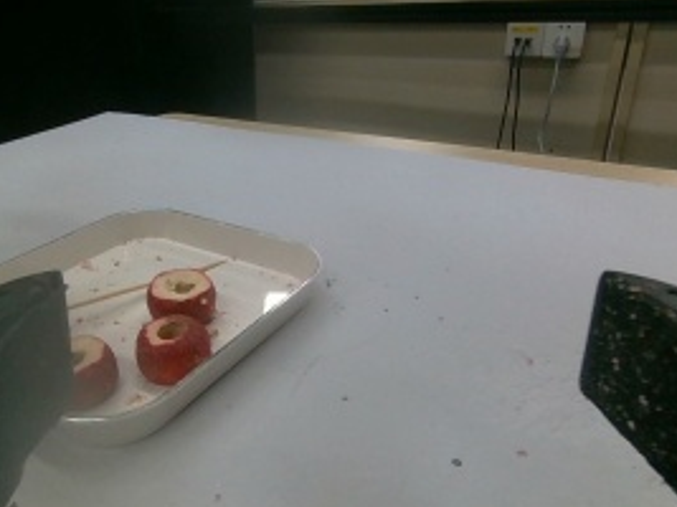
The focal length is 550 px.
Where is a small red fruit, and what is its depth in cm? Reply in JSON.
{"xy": [173, 348], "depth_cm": 20.6}
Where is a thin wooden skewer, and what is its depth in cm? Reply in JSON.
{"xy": [125, 290], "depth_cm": 28.4}
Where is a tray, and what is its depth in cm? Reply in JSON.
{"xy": [135, 244], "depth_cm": 33.6}
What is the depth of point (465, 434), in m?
0.19
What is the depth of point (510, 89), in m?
1.39
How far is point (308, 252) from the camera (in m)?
0.28
